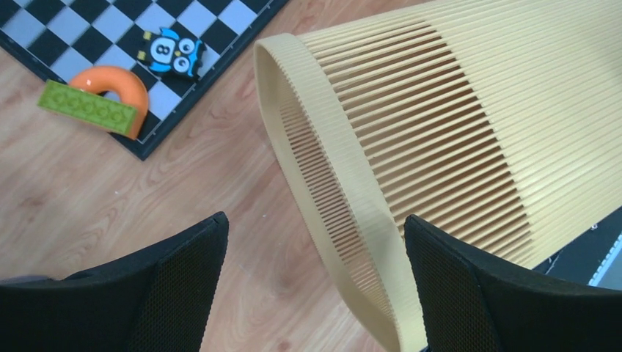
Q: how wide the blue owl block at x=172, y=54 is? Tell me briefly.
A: I'd estimate 6.7 cm.
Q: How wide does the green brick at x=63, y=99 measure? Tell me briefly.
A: The green brick at x=63, y=99: about 3.1 cm.
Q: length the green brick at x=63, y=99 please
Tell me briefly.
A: Best guess, 10.0 cm.
